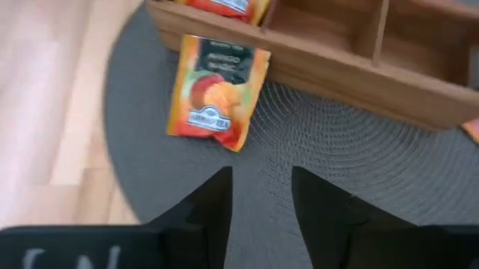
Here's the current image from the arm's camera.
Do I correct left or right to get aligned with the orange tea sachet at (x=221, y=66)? Left.
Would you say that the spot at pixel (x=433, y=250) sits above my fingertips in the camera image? No.
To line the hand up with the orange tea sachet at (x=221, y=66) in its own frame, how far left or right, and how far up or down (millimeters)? Left: 25 mm; up: 43 mm.
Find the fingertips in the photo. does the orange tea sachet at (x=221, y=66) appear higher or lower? Higher.
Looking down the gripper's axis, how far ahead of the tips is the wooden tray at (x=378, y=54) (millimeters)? About 74 mm.
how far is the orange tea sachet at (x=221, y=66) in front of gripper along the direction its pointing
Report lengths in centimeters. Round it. About 9 cm.
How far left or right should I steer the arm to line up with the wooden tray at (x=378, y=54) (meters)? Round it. Right: 0.08 m.
